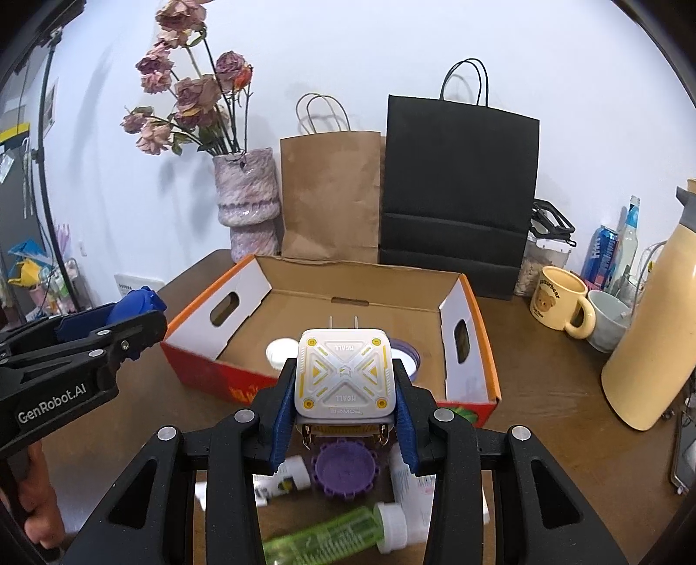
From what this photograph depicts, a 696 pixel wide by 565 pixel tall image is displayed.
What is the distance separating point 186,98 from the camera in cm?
27.8

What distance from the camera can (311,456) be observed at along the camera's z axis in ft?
0.671

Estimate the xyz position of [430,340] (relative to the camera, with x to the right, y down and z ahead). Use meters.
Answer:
(0.114, 0.061, 0.336)

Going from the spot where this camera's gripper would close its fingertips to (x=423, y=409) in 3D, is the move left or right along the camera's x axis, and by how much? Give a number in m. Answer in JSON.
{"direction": "right", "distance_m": 0.025}

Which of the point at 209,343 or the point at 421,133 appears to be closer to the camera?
the point at 209,343

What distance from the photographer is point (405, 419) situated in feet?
0.261

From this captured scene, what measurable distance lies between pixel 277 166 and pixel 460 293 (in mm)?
448

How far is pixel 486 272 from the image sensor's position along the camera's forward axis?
412mm

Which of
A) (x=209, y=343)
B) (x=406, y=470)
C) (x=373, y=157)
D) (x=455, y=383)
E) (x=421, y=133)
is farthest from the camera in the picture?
(x=373, y=157)

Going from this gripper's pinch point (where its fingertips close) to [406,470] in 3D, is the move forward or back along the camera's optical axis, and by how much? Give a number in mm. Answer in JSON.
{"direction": "forward", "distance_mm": 26}

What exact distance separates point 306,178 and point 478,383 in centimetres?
44.5

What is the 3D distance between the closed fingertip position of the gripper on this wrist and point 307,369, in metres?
0.032

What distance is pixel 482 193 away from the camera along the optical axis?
357 mm

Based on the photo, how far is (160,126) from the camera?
0.330m

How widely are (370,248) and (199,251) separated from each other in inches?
20.32

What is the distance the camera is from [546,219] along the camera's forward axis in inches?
13.29

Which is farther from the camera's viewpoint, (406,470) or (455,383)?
(455,383)

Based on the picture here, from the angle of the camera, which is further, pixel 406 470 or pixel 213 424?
pixel 213 424

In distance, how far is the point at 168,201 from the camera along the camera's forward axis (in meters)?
0.636

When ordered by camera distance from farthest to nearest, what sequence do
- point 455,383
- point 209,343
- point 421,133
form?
point 421,133 → point 209,343 → point 455,383

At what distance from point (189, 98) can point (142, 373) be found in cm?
41.5

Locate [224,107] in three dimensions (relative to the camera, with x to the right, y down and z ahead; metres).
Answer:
(-0.216, -0.339, 0.359)

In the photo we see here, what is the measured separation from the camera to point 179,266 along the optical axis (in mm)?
750

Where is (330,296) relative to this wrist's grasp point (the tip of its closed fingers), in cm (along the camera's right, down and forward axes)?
(-2.2, -3.4, 29.3)

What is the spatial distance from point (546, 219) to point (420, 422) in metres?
0.441

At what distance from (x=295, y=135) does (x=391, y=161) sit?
239mm

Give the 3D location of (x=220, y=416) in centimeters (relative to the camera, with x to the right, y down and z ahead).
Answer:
(-12.8, 12.5, 23.5)
